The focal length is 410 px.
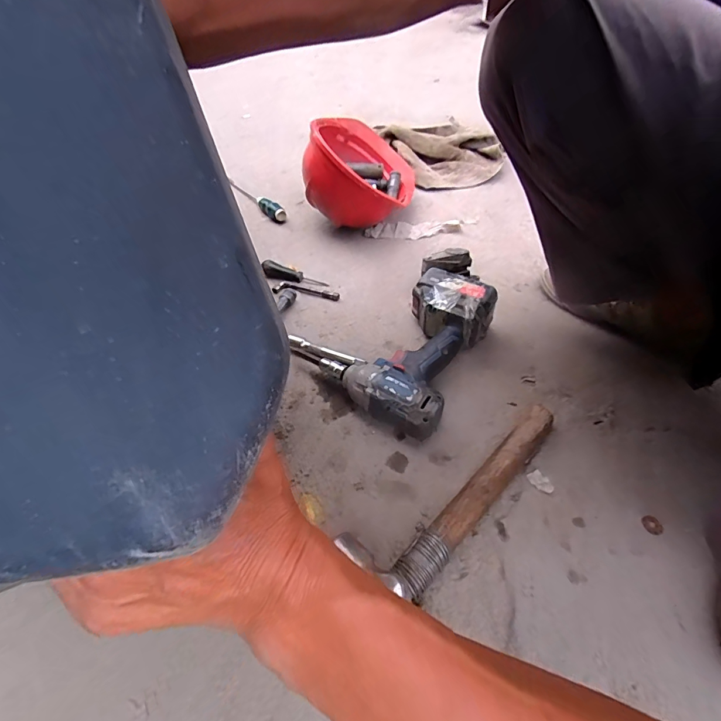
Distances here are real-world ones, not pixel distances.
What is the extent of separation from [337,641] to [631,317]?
0.602 m

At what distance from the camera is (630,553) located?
40.9 cm

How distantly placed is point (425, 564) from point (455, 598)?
0.164ft

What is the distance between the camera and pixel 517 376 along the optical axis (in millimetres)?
569

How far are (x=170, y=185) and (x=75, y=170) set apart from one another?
2.3 centimetres

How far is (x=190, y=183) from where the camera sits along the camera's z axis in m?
0.125

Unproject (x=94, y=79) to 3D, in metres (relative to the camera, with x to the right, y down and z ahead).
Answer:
(-0.071, -0.075, 0.107)

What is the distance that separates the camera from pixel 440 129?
42.55 inches

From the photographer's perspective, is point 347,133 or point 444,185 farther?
point 444,185

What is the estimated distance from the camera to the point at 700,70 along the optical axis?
1.078 ft

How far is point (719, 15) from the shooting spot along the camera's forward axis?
31.1cm

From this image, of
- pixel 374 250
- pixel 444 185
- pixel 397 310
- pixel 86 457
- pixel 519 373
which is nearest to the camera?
pixel 86 457

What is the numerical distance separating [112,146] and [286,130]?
134.3cm

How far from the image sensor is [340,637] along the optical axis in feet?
0.580

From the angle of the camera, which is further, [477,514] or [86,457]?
[477,514]

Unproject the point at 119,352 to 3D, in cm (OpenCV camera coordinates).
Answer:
(-6.6, -0.2, 11.1)

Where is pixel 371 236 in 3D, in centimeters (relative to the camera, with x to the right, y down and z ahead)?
(2.3, -25.1, 81.9)

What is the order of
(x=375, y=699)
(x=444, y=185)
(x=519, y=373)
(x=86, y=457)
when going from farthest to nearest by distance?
(x=444, y=185) → (x=519, y=373) → (x=375, y=699) → (x=86, y=457)

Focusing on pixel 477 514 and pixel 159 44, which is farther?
pixel 477 514

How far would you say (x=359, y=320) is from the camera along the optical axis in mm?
653

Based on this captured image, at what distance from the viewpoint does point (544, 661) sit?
13.91 inches

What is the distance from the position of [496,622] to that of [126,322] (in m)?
0.410

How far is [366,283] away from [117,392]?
2.058ft
